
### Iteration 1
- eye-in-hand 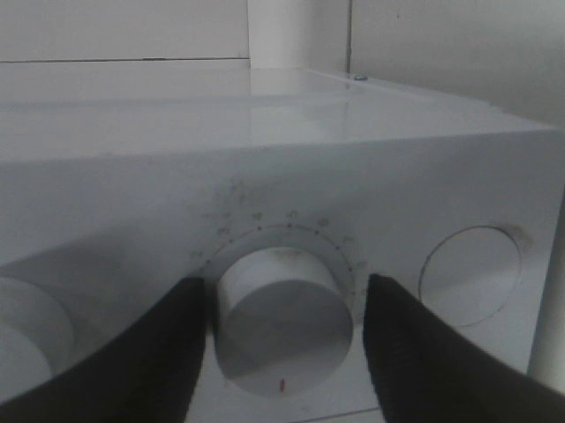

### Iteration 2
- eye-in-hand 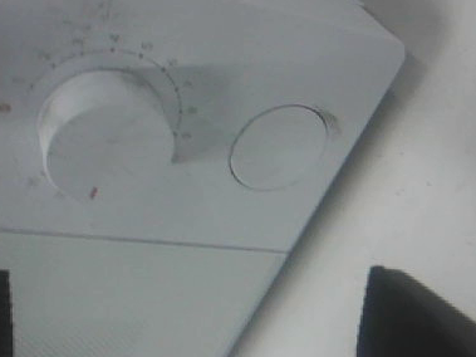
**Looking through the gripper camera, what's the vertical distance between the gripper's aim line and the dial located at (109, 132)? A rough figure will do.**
Up 0.02 metres

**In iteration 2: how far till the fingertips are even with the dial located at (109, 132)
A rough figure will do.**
Roughly 0.06 metres


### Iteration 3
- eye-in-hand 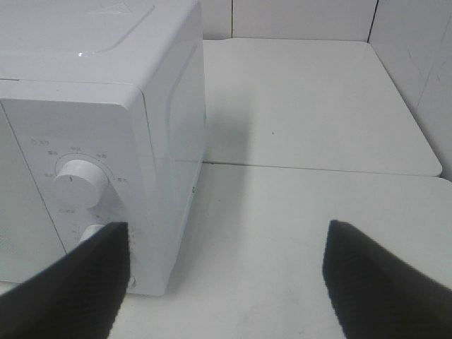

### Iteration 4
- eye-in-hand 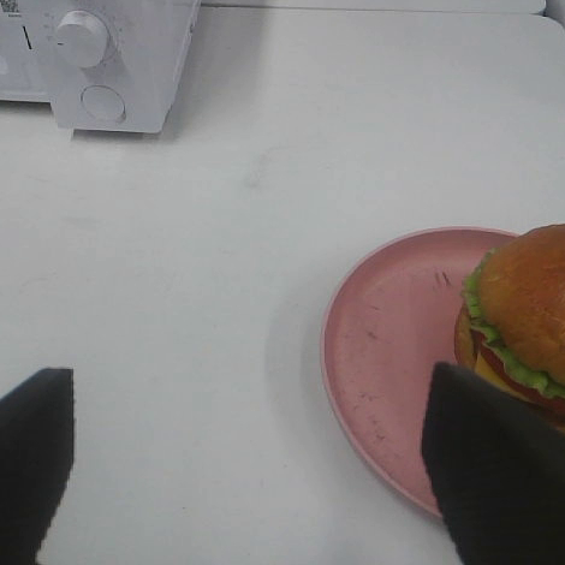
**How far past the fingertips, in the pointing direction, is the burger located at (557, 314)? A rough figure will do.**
Roughly 0.17 metres

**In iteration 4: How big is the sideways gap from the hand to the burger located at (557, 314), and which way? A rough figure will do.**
Right 0.16 metres


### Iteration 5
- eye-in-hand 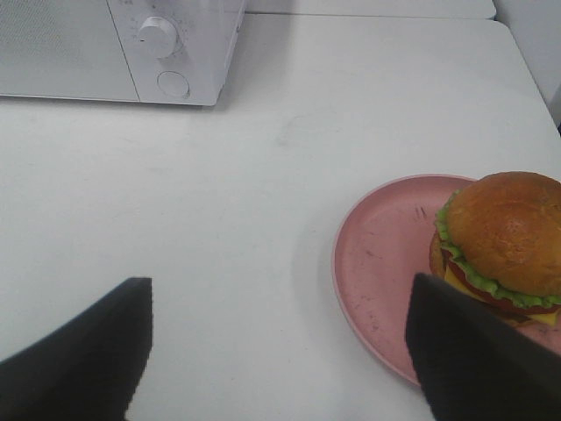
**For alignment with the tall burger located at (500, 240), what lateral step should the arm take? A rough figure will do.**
Right 0.16 metres

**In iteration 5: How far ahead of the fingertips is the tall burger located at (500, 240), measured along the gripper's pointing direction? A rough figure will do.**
Roughly 0.17 metres

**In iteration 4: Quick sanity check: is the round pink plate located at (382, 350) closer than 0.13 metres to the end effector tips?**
No

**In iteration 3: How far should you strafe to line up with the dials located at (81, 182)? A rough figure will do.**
Left 0.11 metres

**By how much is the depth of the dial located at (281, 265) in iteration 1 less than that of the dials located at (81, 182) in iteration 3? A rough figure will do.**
0.15 metres

